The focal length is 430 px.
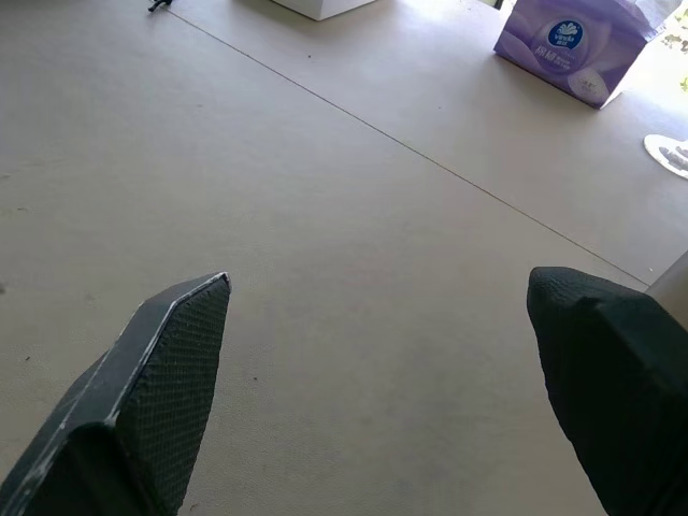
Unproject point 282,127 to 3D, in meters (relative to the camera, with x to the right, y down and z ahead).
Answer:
(-0.032, -0.074, 0.238)

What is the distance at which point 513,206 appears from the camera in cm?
24.4

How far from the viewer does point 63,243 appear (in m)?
0.15

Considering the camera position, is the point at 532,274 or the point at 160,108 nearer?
the point at 532,274

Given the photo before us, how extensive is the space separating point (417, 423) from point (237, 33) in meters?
0.29

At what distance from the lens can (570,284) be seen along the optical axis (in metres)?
0.08

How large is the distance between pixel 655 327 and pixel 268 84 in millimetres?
254

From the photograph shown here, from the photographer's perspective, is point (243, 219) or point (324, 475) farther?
point (243, 219)

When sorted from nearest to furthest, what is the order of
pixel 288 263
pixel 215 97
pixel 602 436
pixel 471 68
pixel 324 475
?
pixel 602 436, pixel 324 475, pixel 288 263, pixel 215 97, pixel 471 68

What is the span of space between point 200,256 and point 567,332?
127 millimetres

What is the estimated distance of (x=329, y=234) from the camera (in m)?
0.19

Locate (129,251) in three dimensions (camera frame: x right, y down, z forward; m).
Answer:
(-0.077, -0.003, 0.156)

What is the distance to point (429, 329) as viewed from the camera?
163 mm

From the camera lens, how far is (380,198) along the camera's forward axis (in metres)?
0.22

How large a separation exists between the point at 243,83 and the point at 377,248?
147mm

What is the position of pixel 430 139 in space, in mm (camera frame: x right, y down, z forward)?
(58, -76, 271)

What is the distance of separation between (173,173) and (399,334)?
12.2 cm

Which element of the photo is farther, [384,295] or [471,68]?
[471,68]

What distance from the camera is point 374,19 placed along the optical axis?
39.5 cm

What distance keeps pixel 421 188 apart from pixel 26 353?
18.7cm

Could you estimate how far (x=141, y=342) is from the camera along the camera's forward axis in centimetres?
6.5

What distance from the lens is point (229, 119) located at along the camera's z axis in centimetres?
23.0

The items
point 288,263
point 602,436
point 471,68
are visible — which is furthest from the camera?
point 471,68
